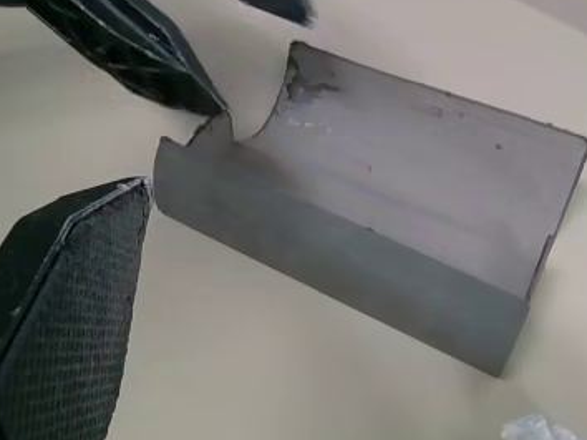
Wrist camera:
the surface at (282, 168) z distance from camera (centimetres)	30.5
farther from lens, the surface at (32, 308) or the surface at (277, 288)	surface at (277, 288)
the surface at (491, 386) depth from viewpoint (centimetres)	22.9
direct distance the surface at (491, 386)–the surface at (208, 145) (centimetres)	14.8
